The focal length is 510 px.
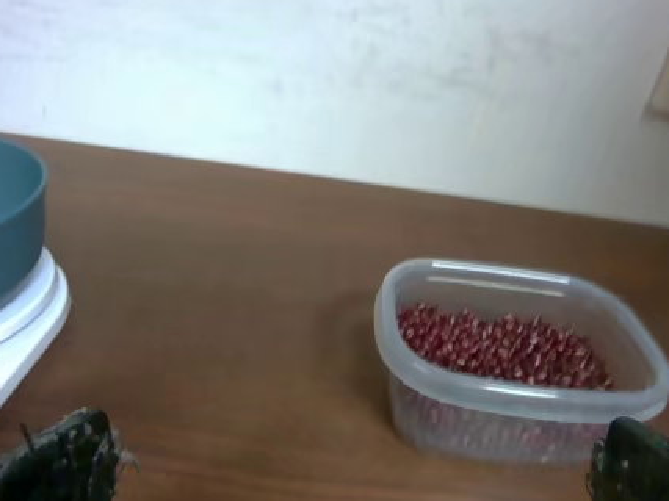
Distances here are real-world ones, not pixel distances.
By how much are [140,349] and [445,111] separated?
1.345 feet

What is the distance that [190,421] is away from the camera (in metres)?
0.296

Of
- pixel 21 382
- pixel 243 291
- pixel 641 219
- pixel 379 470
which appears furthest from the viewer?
pixel 641 219

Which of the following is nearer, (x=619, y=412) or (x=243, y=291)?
(x=619, y=412)

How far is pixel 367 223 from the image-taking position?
0.534m

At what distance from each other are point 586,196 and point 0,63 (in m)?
0.696

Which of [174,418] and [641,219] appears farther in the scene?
[641,219]

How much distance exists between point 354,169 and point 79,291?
33.9 cm

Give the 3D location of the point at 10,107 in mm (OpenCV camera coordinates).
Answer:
(-374, -166, 605)

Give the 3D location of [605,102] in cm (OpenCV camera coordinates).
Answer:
(30.5, -16.7, 55.3)

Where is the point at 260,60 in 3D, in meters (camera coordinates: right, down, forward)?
(-0.079, -0.207, 0.559)

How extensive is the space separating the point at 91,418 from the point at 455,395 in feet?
0.611

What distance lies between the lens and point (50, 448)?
3.09 inches

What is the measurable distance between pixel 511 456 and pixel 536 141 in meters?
0.411

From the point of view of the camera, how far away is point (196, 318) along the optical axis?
37.3 centimetres

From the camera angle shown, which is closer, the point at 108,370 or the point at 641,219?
the point at 108,370

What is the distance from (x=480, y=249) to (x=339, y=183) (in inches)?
7.51

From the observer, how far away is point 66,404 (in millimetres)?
297

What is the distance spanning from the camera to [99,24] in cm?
55.2

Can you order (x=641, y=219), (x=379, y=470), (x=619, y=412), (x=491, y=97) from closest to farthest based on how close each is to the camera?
(x=619, y=412) < (x=379, y=470) < (x=491, y=97) < (x=641, y=219)

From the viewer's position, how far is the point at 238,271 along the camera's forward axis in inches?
16.96

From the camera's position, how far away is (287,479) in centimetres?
27.0

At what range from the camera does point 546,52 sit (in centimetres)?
53.2
